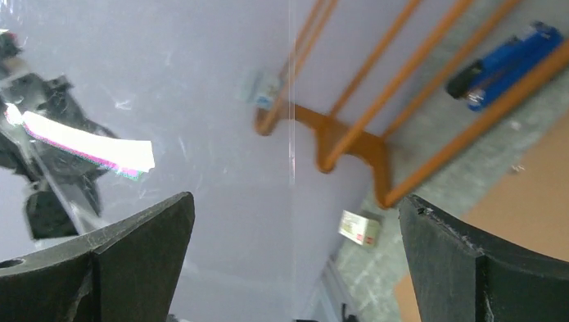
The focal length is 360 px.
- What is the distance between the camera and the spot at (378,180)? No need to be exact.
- Approximately 28 inches
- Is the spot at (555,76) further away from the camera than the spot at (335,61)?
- No
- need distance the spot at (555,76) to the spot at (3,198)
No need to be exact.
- Approximately 38 inches
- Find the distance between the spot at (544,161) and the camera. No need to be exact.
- Approximately 16 inches
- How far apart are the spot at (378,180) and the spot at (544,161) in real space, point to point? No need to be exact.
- Approximately 13 inches
